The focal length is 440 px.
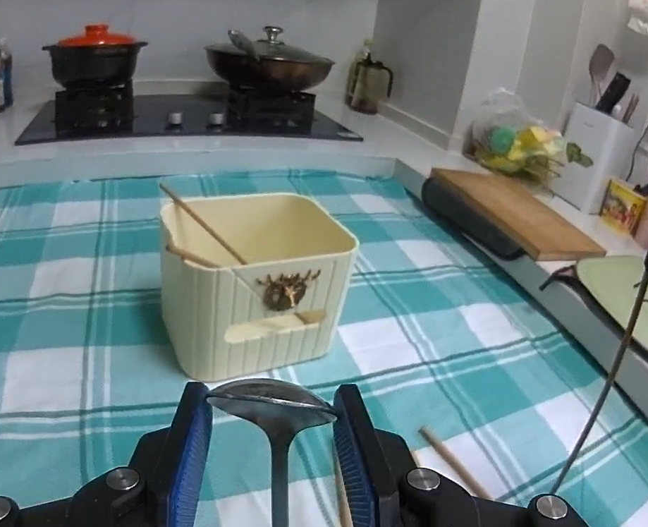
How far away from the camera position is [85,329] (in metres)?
0.391

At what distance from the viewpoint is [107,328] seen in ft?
1.308

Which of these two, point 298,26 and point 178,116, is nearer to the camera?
point 178,116

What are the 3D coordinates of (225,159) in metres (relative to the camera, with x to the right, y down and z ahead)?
(-0.176, -0.191, 0.765)

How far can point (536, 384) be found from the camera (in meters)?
0.455

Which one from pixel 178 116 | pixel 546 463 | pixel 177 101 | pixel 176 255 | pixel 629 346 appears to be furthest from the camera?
pixel 177 101

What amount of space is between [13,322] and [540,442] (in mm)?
562

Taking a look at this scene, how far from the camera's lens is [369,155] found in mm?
886

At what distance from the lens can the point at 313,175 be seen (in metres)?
0.847

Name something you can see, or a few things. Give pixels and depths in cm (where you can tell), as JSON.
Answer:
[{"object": "wok", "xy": [270, 59], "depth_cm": 86.1}, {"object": "cream utensil holder", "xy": [256, 281], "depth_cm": 33.4}, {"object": "teal checked cloth", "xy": [27, 355], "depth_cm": 33.9}, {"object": "metal spoon", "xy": [278, 475]}, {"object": "red-lidded pot", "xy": [94, 56], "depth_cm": 74.7}]

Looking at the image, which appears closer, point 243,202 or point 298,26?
point 243,202

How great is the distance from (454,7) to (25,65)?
3.871 ft

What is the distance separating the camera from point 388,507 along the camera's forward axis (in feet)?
0.230

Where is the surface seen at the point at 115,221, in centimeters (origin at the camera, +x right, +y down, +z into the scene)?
(-30.2, -6.5, 58.2)

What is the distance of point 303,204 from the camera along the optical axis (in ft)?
1.501

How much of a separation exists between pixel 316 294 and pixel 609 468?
0.370 metres

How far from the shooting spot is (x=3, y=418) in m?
0.275

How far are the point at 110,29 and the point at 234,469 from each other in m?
1.195
